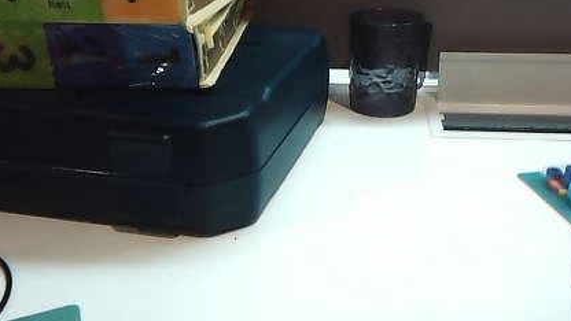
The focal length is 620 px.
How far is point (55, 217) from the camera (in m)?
0.467
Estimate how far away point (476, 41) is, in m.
0.704
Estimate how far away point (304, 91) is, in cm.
54.9
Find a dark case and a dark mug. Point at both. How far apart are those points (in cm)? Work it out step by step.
Dark case: at (154, 161), depth ≈ 41.9 cm
Dark mug: at (389, 37), depth ≈ 62.6 cm
Difference in the image plane ≈ 21.6 cm
Depth difference = 62.6 - 41.9 = 20.7 cm
Total distance = √(difference in the image plane² + depth difference²) = √(21.6² + 20.7²) = 29.9 cm
